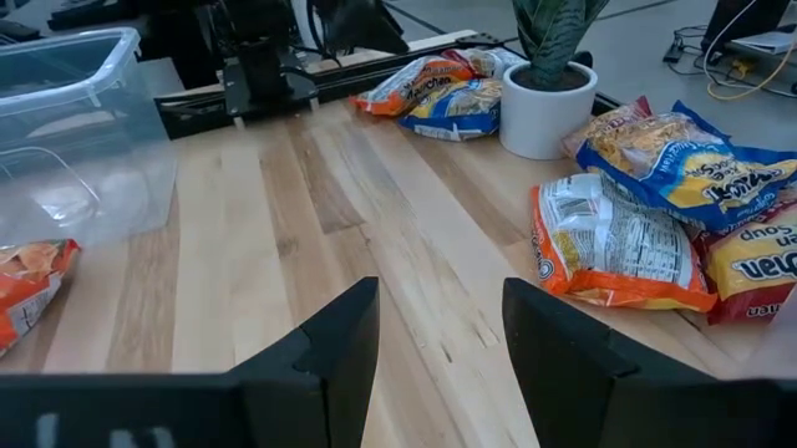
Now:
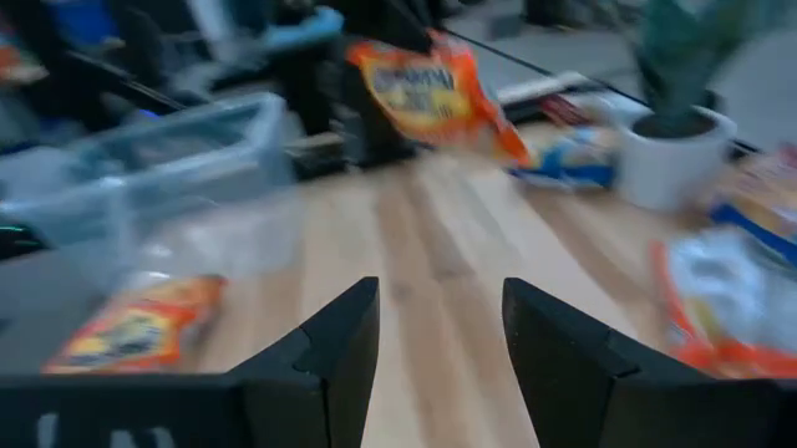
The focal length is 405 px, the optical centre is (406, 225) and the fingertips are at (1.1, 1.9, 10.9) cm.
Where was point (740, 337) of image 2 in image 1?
[596, 267]
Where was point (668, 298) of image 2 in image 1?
[540, 237]
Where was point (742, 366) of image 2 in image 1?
[597, 292]
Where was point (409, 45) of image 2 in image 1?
out of view
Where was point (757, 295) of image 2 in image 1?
[610, 228]
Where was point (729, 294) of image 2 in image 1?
[588, 229]
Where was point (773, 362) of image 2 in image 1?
[620, 286]
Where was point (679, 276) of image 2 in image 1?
[549, 216]
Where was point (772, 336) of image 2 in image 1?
[619, 263]
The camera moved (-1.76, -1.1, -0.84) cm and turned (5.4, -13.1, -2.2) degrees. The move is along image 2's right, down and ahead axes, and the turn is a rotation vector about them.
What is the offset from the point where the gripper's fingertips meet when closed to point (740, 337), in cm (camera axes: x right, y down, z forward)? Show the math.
Same point in image 1: (596, 267)
Lens distortion: small, but the point shifts too little to triangulate reliably
Depth ≈ 25.3 cm
Right of the camera ≈ 21.1 cm
Down from the camera ≈ 7.1 cm
Offset = (right, down, depth) − fingertips = (21.1, 7.1, 25.3) − (1.1, 1.9, 10.9) = (20.0, 5.2, 14.4) cm
Would closing now pinch that exact spot? no
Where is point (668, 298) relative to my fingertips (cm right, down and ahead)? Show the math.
Same point in image 1: (540, 237)
Lens distortion: small, but the point shifts too little to triangulate reliably
Depth ≈ 29.3 cm
Right of the camera = (x − centre x) × depth / focal length = (668 − 406) × 29.3 / 405 = 19.0 cm
Down from the camera = (y − centre y) × depth / focal length = (298 − 225) × 29.3 / 405 = 5.3 cm
Offset = (right, down, depth) − fingertips = (19.0, 5.3, 29.3) − (1.1, 1.9, 10.9) = (17.9, 3.4, 18.4) cm
Would closing now pinch that exact spot? no
